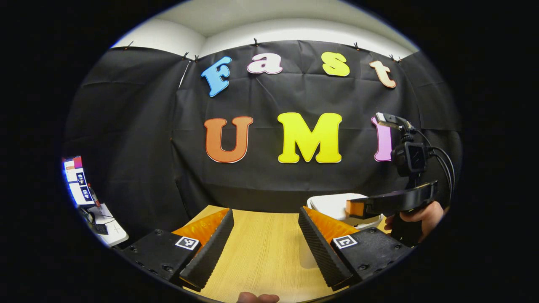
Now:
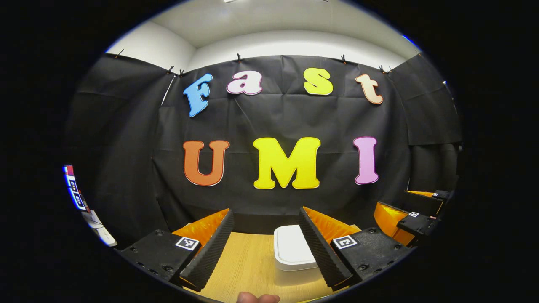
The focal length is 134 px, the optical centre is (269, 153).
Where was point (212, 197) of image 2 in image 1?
[235, 174]
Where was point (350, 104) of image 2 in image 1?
[366, 86]
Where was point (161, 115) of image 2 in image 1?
[178, 97]
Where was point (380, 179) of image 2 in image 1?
[396, 158]
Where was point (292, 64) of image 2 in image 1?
[309, 48]
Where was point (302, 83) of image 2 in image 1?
[321, 65]
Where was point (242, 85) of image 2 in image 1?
[263, 65]
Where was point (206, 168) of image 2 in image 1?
[229, 144]
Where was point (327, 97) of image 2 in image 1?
[345, 78]
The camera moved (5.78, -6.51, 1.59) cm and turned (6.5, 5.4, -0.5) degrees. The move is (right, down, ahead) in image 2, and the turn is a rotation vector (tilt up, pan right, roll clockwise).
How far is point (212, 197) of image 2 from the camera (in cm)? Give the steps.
Match in image 1: (235, 174)
Lens distortion: too large to triangulate
Estimated depth ≈ 62.4 cm
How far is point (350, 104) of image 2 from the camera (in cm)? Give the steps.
Match in image 1: (366, 86)
Lens distortion: too large to triangulate
Estimated depth ≈ 64.0 cm
